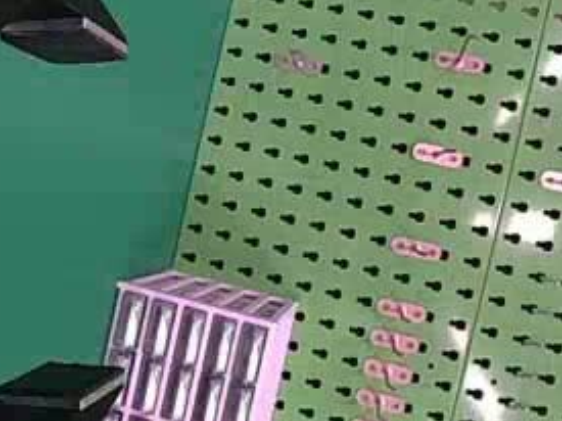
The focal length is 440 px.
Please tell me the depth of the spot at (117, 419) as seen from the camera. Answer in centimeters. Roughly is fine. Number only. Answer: 61
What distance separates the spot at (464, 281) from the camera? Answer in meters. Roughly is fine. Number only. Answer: 0.65
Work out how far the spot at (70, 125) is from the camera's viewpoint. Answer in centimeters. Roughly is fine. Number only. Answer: 46
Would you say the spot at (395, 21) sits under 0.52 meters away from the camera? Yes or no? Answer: No.
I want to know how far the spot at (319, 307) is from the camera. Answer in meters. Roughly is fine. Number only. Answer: 0.71
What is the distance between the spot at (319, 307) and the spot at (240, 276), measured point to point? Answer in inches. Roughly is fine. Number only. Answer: 5
